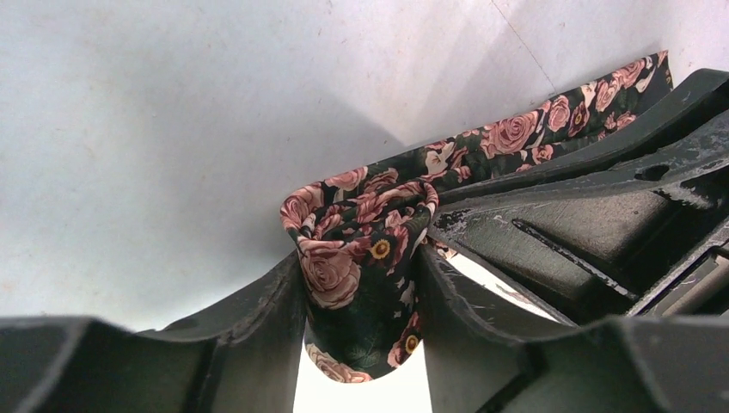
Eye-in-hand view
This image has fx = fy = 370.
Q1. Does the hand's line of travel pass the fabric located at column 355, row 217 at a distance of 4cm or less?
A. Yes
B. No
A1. A

